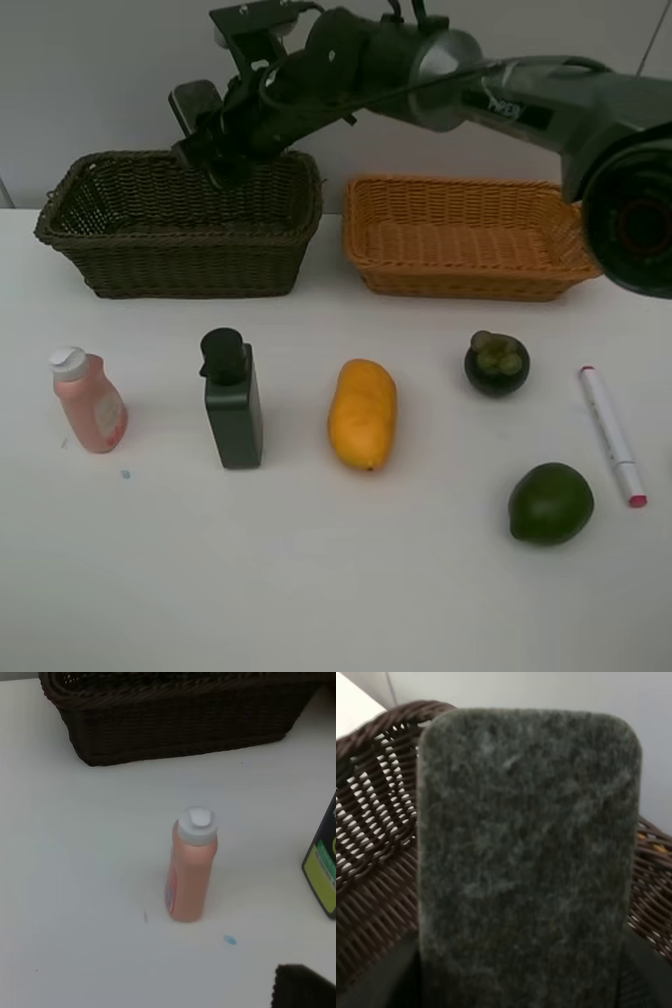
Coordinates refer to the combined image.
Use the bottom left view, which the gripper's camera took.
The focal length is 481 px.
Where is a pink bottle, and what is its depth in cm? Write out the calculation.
Pixel: (192, 867)
Endpoints: (170, 861), (211, 866)
Span in the image = sqrt((211 - 170)**2 + (866 - 861)**2) = 41 px
Physical span ~ 3.2 cm
Depth = focal length * physical span / span in the image = 481 * 3.2 / 41 = 37.5 cm
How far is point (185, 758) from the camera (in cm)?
56.7
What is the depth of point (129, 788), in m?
0.538
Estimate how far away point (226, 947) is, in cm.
40.4
